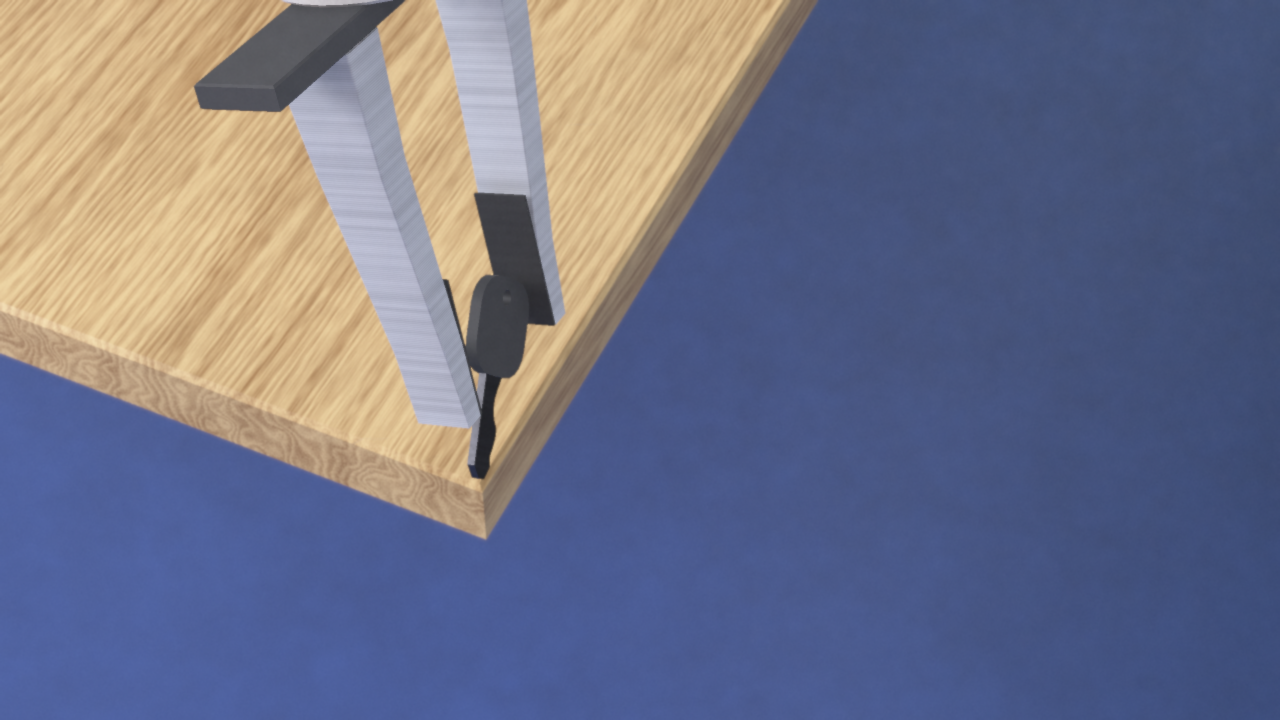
Need the farther of the spot at (287, 481) and the spot at (456, 377) from the camera.
A: the spot at (456, 377) B: the spot at (287, 481)
B: the spot at (287, 481)
quick check: the spot at (1129, 214) or the key at (493, 354) closer to cam?
A: the key at (493, 354) B: the spot at (1129, 214)
A: the key at (493, 354)
In this image, which is closer: the spot at (354, 122) or the spot at (358, 290)?
A: the spot at (358, 290) B: the spot at (354, 122)
B: the spot at (354, 122)
